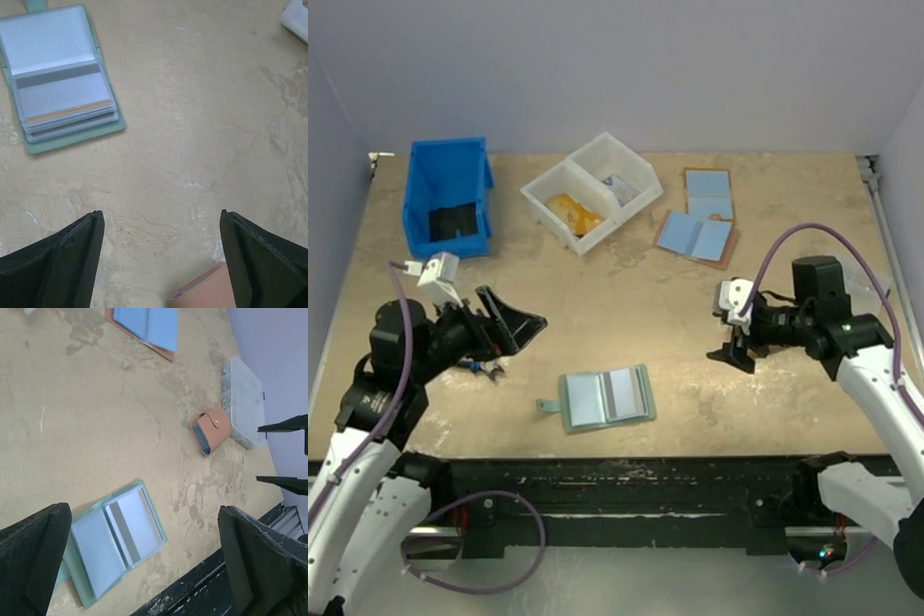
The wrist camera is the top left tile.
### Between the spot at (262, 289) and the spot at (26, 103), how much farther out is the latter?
19.6 cm.

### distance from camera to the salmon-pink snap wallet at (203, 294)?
25.8 cm.

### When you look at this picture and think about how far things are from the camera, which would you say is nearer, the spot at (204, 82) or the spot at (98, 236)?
The spot at (98, 236).

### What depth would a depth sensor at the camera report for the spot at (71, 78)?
30.0 cm.

